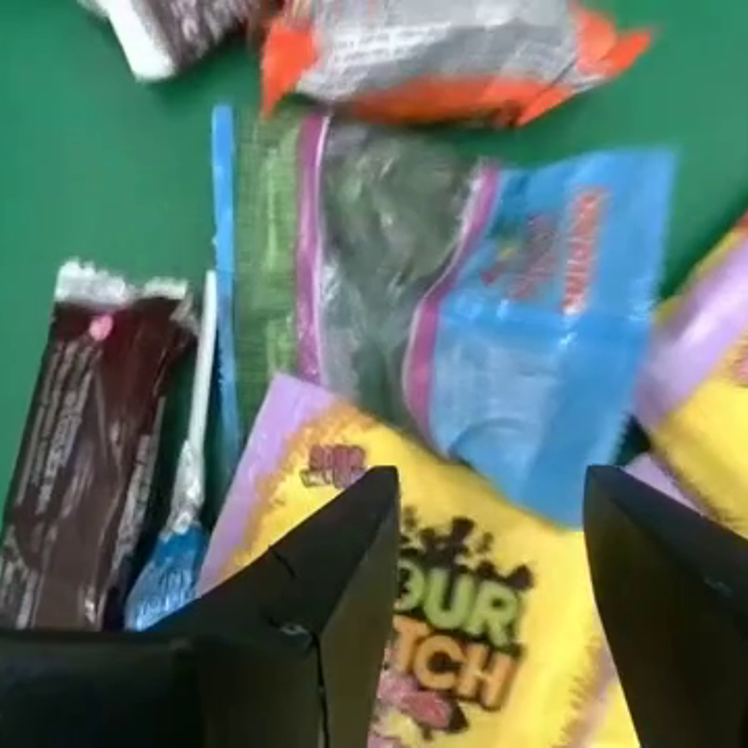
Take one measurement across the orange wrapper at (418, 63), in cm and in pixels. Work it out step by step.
Real size: about 7.3 cm
Opposite edges: (260, 63), (632, 63)
Apparent size = 632 - 260 = 372 px
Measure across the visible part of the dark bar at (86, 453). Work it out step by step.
Real size: about 2.6 cm
Opposite edges: (22, 439), (158, 470)
Apparent size = sqrt((158 - 22)^2 + (470 - 439)^2) = 139 px
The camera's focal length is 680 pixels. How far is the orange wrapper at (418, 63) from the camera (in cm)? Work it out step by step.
Distance = focal length * real size / apparent size = 680 * 7.3 / 372 = 13.3 cm
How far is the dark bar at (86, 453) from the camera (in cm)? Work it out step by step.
Distance = focal length * real size / apparent size = 680 * 2.6 / 139 = 12.7 cm
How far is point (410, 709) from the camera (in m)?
0.13
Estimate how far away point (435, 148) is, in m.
0.14
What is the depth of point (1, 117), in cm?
13.8
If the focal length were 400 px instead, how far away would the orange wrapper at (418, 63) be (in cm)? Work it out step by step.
Distance = focal length * real size / apparent size = 400 * 7.3 / 372 = 7.8 cm
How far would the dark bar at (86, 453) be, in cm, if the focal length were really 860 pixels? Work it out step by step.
Distance = focal length * real size / apparent size = 860 * 2.6 / 139 = 16.1 cm
